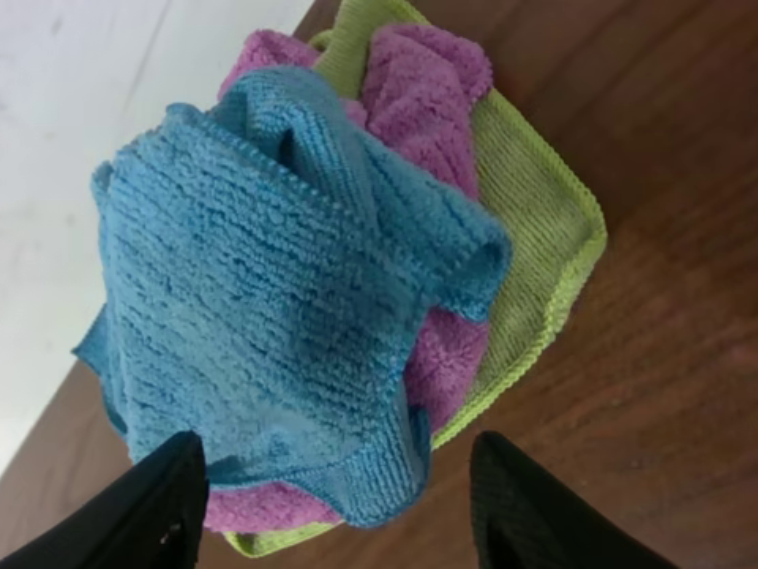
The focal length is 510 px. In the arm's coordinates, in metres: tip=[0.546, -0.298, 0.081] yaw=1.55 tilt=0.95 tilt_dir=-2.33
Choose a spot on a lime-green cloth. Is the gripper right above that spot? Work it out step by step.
Lime-green cloth: at (537, 201)
Where the gripper would land: (542, 429)
Error right in the picture ≈ 0.005 m
Error up in the picture ≈ 0.070 m
Picture right, in the arm's axes = (cos(yaw), sin(yaw)) = (cos(1.55), sin(1.55)) = (0.021, 1.000)
Picture up, in the arm's axes = (-sin(yaw), cos(yaw)) = (-1.000, 0.021)
Move = error right · picture right + error up · picture up = 0.005 · (0.021, 1.000) + 0.070 · (-1.000, 0.021) = (-0.070, 0.006) m
New position = tip + move = (0.546, -0.298) + (-0.070, 0.006) = (0.476, -0.292) m
Distance to move = √((-0.070)² + 0.006²) = 0.070 m
Lined up (within 0.02 m)? 0.070 ≥ 0.02, so no
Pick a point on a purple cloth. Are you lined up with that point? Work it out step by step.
Purple cloth: at (428, 97)
Where the gripper would land: (542, 429)
Error right in the picture ≈ -0.018 m
Error up in the picture ≈ 0.104 m
Picture right, in the arm's axes = (cos(yaw), sin(yaw)) = (cos(1.55), sin(1.55)) = (0.021, 1.000)
Picture up, in the arm's axes = (-sin(yaw), cos(yaw)) = (-1.000, 0.021)
Move = error right · picture right + error up · picture up = -0.018 · (0.021, 1.000) + 0.104 · (-1.000, 0.021) = (-0.104, -0.016) m
New position = tip + move = (0.546, -0.298) + (-0.104, -0.016) = (0.442, -0.314) m
Distance to move = √((-0.104)² + (-0.016)²) = 0.105 m
Lined up (within 0.02 m)? 0.105 ≥ 0.02, so no
